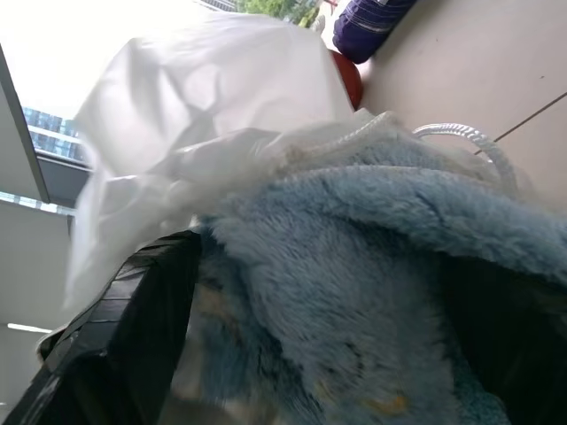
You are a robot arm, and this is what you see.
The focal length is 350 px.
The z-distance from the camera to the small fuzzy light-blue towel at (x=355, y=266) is 78 mm.
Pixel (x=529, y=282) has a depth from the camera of 64 mm.
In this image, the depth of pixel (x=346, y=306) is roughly 76 mm.
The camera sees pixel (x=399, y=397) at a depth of 75 mm.
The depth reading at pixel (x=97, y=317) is 61 mm.
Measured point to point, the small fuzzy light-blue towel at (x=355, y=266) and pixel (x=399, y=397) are 30 mm apart.
